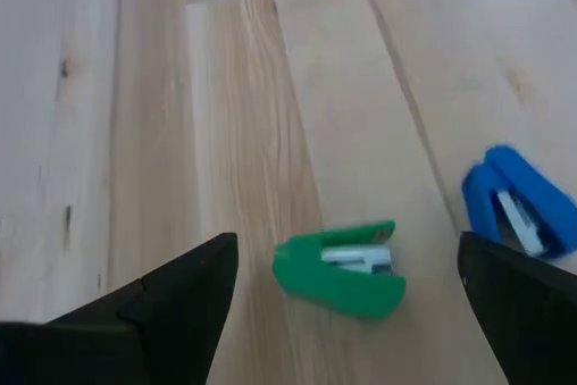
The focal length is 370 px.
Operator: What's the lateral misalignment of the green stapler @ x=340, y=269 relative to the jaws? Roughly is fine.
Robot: 3 millimetres to the left
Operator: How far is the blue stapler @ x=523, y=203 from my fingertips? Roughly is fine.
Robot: 56 millimetres
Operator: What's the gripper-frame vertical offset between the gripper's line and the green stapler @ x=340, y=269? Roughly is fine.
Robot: 5 millimetres down
